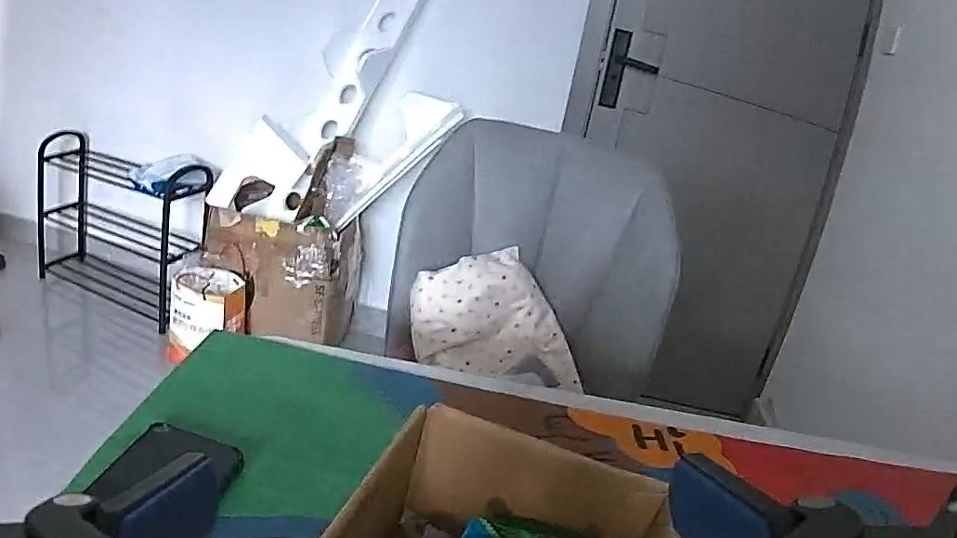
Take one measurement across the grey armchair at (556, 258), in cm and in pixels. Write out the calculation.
Actual size ≈ 46.3 cm
Edge pixels: (401, 229), (677, 282)
Apparent size = √((677 − 401)² + (282 − 229)²) = 281 px
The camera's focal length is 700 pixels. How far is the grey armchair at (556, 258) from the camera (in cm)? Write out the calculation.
Distance from the camera = focal length × actual size / apparent size = 700 × 46.3 / 281 = 115.3 cm
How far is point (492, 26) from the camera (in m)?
1.907
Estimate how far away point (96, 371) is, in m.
1.785
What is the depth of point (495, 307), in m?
1.101
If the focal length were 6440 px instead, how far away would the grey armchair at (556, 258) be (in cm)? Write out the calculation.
Distance from the camera = focal length × actual size / apparent size = 6440 × 46.3 / 281 = 1061.1 cm
